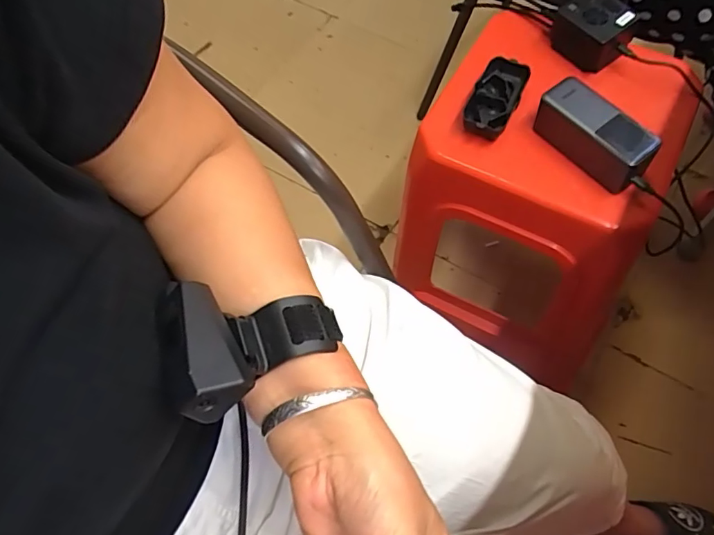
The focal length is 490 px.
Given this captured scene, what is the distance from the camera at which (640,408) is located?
85.3 centimetres

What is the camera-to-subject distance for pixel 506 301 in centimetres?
98.8

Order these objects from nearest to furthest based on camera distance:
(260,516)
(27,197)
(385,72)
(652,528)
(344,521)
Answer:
(27,197) < (344,521) < (260,516) < (652,528) < (385,72)

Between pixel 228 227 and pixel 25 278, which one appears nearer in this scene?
pixel 25 278

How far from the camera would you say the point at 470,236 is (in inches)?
42.62

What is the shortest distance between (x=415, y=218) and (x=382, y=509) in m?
0.516

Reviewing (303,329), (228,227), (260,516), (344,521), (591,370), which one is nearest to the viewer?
(344,521)

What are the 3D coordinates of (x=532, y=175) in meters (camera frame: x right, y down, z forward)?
(0.204, -0.107, 0.548)

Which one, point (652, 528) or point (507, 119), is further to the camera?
point (652, 528)

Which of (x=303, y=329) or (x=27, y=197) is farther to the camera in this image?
(x=303, y=329)

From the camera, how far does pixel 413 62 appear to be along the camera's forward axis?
1411 millimetres

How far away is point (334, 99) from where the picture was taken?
1437mm

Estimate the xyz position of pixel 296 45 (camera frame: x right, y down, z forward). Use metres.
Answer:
(-0.163, -0.639, 1.482)

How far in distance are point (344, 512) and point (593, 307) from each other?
52.5cm

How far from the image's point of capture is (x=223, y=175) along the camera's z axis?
313 millimetres

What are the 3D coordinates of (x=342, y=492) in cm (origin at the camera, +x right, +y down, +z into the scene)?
(-0.6, 11.2, 24.2)

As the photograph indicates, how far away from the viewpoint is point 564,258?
0.569 meters

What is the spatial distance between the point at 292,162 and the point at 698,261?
0.925 metres

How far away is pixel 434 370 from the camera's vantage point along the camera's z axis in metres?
0.408

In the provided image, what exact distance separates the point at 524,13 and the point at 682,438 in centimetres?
78.1

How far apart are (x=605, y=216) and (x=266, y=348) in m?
0.409

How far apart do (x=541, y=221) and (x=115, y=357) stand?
46.6cm

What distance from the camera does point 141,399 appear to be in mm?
242
